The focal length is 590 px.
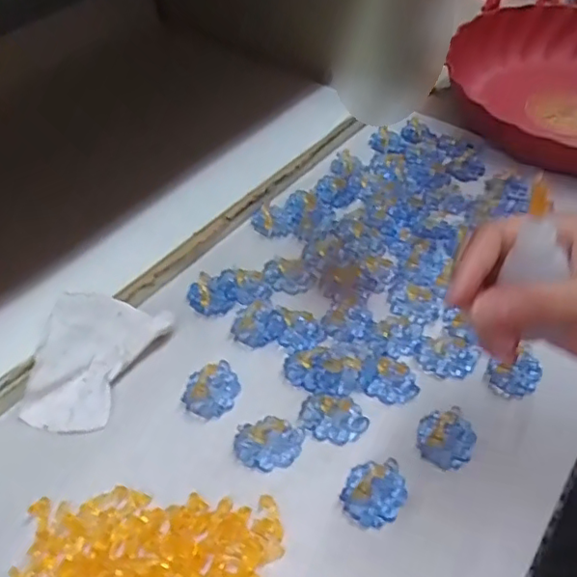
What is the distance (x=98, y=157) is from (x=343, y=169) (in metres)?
0.56

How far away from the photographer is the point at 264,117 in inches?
28.20

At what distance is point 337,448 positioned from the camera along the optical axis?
333 mm

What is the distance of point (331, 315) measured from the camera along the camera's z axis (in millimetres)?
393

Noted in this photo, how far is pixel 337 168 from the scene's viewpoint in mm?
507

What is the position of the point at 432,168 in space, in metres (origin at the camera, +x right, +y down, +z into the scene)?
(0.124, -0.103, 0.510)

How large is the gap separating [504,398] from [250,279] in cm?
17.9

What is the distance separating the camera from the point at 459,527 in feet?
0.99

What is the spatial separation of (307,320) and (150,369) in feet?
0.34

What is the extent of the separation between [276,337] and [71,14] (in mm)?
605

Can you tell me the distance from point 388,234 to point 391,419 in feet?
0.51

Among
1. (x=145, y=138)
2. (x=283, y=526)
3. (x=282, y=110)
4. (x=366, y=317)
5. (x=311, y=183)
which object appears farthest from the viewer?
(x=145, y=138)

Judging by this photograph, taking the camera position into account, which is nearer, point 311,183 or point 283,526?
point 283,526

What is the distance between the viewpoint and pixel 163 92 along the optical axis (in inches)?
30.96

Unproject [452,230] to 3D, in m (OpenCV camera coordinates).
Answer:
(0.122, -0.044, 0.443)

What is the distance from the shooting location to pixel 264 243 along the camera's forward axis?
0.44 meters

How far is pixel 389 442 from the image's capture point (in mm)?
331

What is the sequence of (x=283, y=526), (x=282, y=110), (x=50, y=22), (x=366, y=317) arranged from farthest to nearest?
(x=50, y=22), (x=282, y=110), (x=366, y=317), (x=283, y=526)

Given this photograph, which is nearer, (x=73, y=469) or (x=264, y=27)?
(x=73, y=469)

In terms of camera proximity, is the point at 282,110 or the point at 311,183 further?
the point at 282,110

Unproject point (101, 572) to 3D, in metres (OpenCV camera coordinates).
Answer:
(-0.088, 0.134, 0.280)

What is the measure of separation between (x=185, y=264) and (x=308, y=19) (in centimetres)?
34.2

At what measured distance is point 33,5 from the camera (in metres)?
0.78
